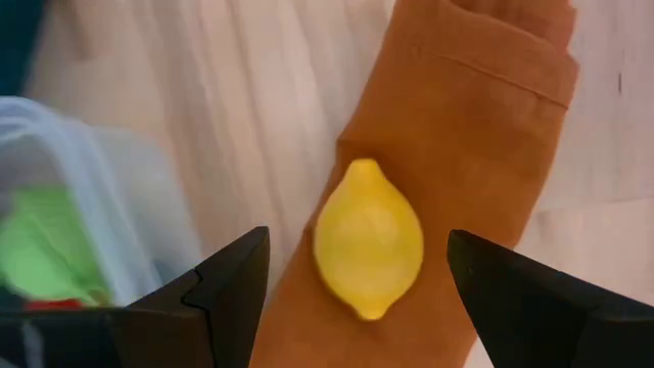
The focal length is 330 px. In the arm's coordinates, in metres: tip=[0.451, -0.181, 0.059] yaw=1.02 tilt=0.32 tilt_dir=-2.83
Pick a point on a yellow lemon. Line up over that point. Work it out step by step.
Yellow lemon: at (368, 240)
Going straight down, the gripper lands at: (362, 230)
Offset right in the picture ≈ 0.002 m
Offset up in the picture ≈ -0.003 m
Picture right, in the arm's axes = (cos(yaw), sin(yaw)) = (cos(1.02), sin(1.02)) = (0.523, 0.852)
Picture up, in the arm's axes = (-sin(yaw), cos(yaw)) = (-0.852, 0.523)
Move = offset right * picture right + offset up * picture up = 0.002 * (0.523, 0.852) + (-0.003) * (-0.852, 0.523) = (0.004, 0.000) m
Goal = tip + move = (0.451, -0.181) + (0.004, 0.000) = (0.455, -0.181) m
Distance to move = sqrt(0.004^2 + 0.000^2) = 0.004 m
Lined up before moving (within 0.02 m)? 0.004 < 0.02, so yes
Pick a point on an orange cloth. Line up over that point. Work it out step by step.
Orange cloth: at (470, 112)
Going straight down, the gripper lands at: (362, 230)
Offset right in the picture ≈ 0.037 m
Offset up in the picture ≈ 0.044 m
Picture right, in the arm's axes = (cos(yaw), sin(yaw)) = (cos(1.02), sin(1.02)) = (0.523, 0.852)
Picture up, in the arm's axes = (-sin(yaw), cos(yaw)) = (-0.852, 0.523)
Move = offset right * picture right + offset up * picture up = 0.037 * (0.523, 0.852) + 0.044 * (-0.852, 0.523) = (-0.018, 0.055) m
Goal = tip + move = (0.451, -0.181) + (-0.018, 0.055) = (0.433, -0.126) m
Distance to move = sqrt((-0.018)^2 + 0.055^2) = 0.058 m
Lined up before moving (within 0.02 m)? 0.058 >= 0.02, so no
